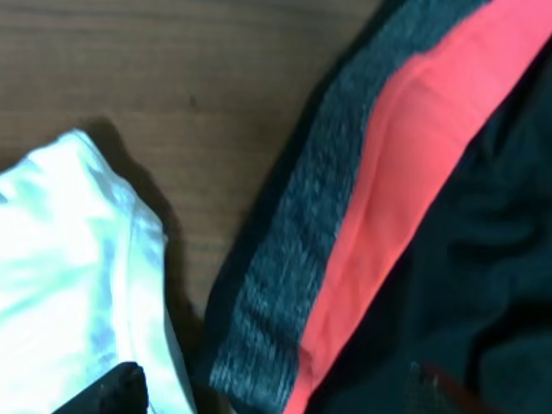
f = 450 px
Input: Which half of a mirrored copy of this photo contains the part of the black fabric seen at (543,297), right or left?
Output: Left
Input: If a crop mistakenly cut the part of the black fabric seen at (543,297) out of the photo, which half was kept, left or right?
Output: Left
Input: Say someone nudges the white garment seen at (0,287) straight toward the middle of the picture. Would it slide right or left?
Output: Right
